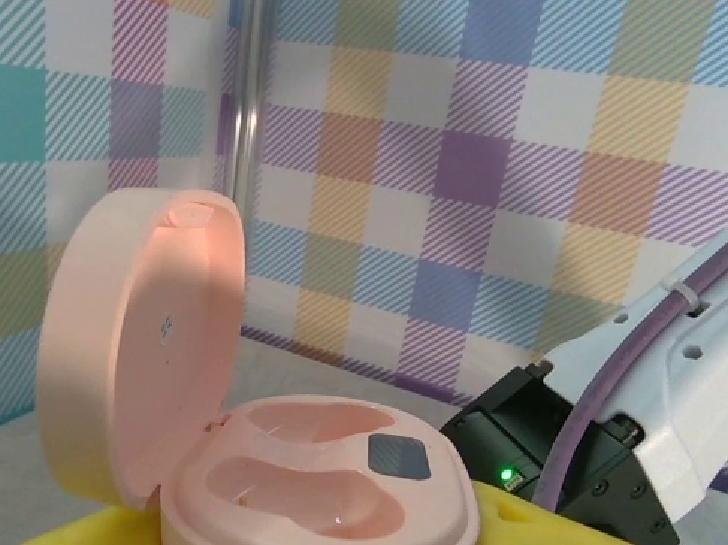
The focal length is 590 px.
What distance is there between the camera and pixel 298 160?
2.868 ft

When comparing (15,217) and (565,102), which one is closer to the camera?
(15,217)

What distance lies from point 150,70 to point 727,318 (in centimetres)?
65.8

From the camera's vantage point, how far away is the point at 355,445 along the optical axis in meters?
0.079

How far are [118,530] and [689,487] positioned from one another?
21.1 centimetres

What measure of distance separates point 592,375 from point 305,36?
2.384ft

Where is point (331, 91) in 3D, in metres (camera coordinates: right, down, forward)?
(-0.048, -0.254, 0.837)

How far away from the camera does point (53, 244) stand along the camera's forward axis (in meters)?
0.602

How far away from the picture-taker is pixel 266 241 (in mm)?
916

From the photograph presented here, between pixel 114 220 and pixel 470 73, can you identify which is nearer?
pixel 114 220

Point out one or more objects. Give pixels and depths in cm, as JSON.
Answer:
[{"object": "pink charging case", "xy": [325, 503], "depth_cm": 6.9}]

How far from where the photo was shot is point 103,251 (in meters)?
0.058

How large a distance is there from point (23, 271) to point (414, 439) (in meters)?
0.605

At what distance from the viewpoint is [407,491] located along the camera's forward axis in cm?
6.9

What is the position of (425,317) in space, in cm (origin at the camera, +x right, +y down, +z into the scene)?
(8.6, 6.5, 85.0)

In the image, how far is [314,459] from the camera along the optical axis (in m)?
0.075

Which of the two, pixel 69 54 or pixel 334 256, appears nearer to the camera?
pixel 69 54

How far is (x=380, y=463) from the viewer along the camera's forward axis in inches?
2.94
